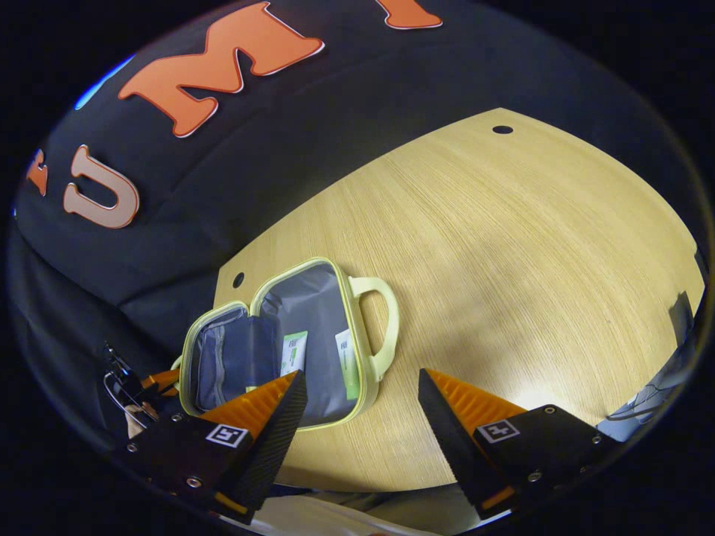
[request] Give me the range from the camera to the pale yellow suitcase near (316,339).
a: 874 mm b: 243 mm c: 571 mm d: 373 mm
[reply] d
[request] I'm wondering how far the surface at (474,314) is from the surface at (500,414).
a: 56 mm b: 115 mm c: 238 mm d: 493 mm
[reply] c
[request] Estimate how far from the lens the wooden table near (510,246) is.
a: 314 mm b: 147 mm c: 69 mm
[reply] a
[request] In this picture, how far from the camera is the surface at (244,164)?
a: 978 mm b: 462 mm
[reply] b
